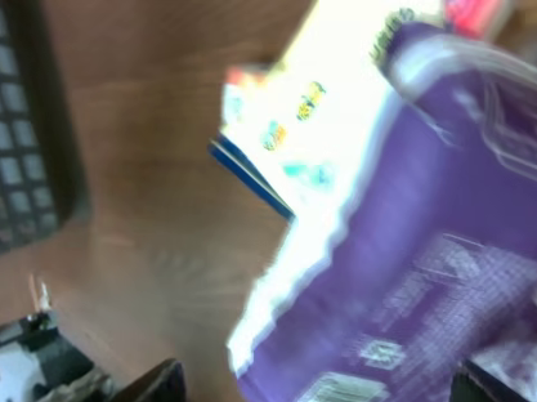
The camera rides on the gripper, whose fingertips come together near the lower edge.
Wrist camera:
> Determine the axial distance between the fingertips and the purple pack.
Approx. 0.5 cm
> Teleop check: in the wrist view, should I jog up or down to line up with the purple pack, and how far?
3.2 cm up
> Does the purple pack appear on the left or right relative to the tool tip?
Right
